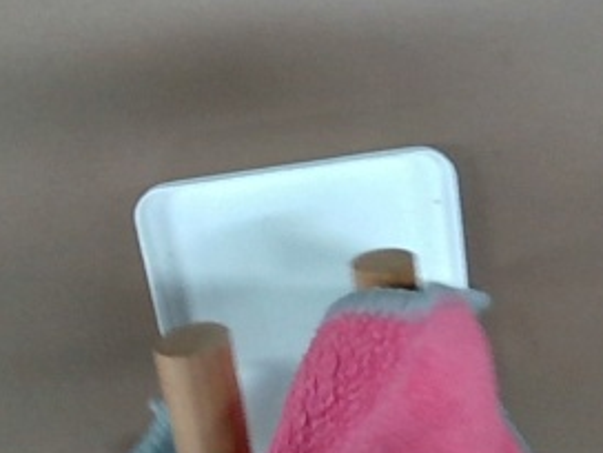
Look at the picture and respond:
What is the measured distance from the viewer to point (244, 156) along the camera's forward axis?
0.925 ft

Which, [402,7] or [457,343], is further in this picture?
[402,7]

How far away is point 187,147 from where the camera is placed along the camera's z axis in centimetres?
28.1

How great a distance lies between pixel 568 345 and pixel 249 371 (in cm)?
11.4

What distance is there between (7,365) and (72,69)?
0.108 metres

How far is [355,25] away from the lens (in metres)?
0.269

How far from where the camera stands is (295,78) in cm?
27.4

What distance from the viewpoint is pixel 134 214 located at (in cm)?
28.8

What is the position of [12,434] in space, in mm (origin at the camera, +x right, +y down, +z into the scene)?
(-105, 75, 315)

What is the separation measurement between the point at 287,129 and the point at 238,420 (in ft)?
0.424

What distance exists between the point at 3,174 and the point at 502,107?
0.165 m

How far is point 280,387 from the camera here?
0.303 meters

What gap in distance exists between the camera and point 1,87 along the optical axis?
10.82 inches

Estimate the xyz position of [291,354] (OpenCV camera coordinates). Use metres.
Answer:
(-0.003, 0.044, 0.299)

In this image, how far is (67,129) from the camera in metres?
0.279

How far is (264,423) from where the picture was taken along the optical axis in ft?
1.008

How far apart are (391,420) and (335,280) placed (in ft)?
0.391

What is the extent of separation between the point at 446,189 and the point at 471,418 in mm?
109

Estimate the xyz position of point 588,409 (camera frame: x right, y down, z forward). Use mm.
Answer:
(105, 67, 313)
